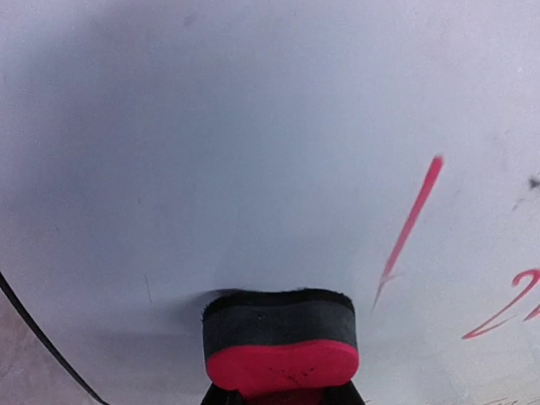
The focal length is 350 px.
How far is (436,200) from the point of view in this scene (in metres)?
0.063

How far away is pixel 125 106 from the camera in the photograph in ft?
0.183

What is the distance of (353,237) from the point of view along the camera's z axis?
0.070 metres

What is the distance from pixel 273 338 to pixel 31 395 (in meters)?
0.302

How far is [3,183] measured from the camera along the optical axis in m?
0.067

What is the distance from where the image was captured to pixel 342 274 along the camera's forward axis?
3.00 inches

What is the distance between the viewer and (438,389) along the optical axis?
12.3 cm

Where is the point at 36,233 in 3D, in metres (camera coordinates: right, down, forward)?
(-0.061, 0.008, 0.076)

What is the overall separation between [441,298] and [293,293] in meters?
0.040

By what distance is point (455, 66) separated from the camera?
4.6 centimetres

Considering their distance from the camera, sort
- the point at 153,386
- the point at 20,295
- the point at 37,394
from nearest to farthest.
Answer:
the point at 20,295 < the point at 153,386 < the point at 37,394

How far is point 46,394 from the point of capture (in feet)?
0.750

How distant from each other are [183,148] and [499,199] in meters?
0.064

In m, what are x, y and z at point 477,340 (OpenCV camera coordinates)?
(0.069, 0.046, 0.094)

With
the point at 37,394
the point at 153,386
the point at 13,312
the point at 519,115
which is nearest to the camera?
the point at 519,115

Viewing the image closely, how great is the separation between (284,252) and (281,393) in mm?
36

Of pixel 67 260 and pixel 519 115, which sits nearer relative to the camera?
pixel 519 115

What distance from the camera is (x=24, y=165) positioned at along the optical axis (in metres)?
0.064

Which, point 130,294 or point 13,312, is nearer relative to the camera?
point 130,294

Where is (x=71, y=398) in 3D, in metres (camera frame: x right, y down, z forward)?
(-0.174, 0.170, 0.232)

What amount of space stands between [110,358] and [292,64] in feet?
0.397

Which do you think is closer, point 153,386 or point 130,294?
point 130,294

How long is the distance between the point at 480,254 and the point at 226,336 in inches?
2.44
